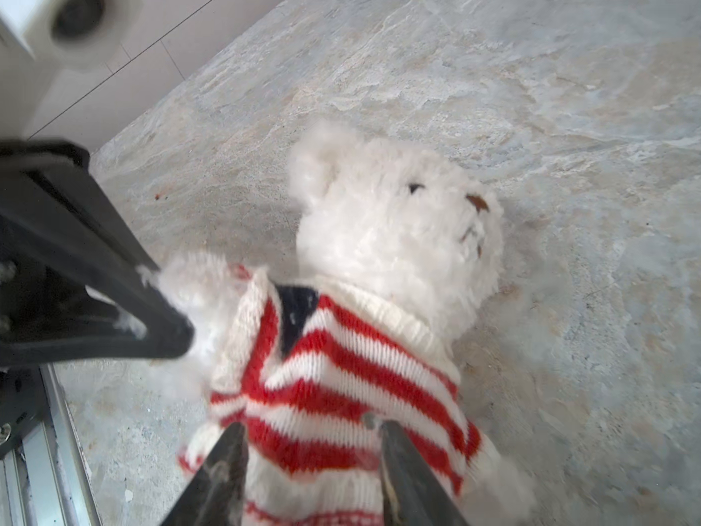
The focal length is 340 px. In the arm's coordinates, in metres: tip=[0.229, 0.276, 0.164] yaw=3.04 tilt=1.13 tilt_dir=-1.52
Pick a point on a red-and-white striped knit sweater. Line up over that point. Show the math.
Red-and-white striped knit sweater: at (337, 366)
Spot straight below the gripper: (315, 450)
Offset right in the picture: about 0.008 m
Offset up in the picture: about 0.024 m
Picture right, in the arm's axes = (cos(yaw), sin(yaw)) = (cos(3.04), sin(3.04)) = (-0.995, 0.101)
Picture up, in the arm's axes = (-sin(yaw), cos(yaw)) = (-0.101, -0.995)
Move = offset right * picture right + offset up * picture up = 0.008 * (-0.995, 0.101) + 0.024 * (-0.101, -0.995) = (-0.010, -0.023) m
New position = tip + move = (0.229, 0.276) + (-0.010, -0.023) = (0.219, 0.253) m
Distance to move = sqrt((-0.010)^2 + (-0.023)^2) = 0.025 m
Lined up before moving (within 0.02 m)? 0.025 >= 0.02, so no
